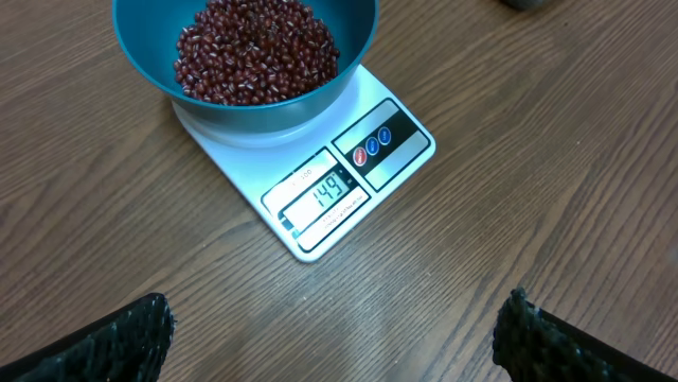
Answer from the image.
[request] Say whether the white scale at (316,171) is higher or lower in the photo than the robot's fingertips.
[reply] The white scale at (316,171) is higher in the photo.
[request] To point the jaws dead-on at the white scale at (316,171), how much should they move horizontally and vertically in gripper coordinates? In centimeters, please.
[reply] Move 1.9 cm left and 3.2 cm down.
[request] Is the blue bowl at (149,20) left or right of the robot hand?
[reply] Left, no doubt.
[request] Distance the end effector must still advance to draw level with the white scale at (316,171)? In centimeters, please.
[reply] Roughly 18.0 cm.
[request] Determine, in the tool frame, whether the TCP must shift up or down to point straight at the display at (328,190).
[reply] The gripper should go down.
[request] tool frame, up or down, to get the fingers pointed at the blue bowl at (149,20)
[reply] Move up.
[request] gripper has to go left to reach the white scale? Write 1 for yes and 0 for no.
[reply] 1
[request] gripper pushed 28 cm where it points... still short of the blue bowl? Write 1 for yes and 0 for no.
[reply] 0
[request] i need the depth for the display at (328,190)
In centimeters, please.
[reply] Looks like 26.9 cm.
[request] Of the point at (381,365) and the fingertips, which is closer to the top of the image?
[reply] The fingertips are closer to the top edge than the point at (381,365).
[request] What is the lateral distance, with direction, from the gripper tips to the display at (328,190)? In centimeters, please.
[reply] 0.9 cm left or so.
